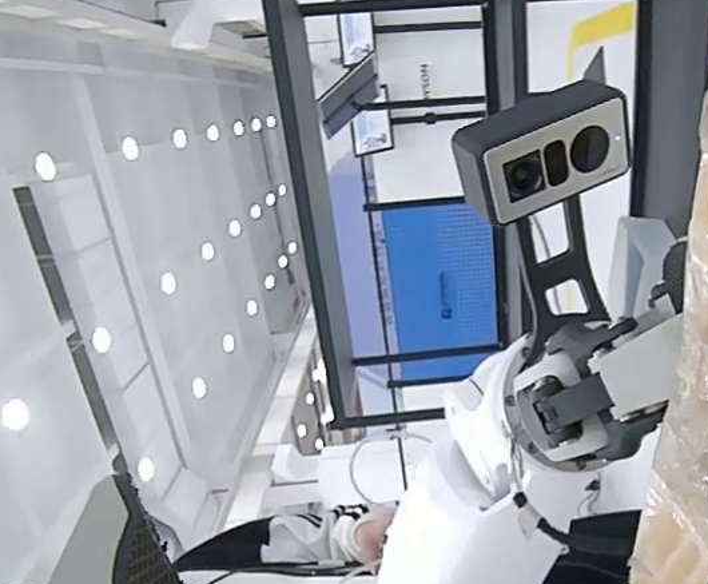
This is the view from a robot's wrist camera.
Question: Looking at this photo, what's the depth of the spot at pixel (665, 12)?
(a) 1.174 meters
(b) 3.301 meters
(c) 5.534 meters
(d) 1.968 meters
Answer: a

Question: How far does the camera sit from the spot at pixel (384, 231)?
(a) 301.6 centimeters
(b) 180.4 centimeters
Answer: a

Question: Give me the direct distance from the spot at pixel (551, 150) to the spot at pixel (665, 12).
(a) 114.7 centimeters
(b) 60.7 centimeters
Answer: a

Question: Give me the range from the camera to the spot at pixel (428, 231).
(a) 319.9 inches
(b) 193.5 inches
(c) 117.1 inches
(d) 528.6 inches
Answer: c

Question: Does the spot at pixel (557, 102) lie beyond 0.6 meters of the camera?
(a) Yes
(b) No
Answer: b

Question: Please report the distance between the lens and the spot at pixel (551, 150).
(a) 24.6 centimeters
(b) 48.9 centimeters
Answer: a

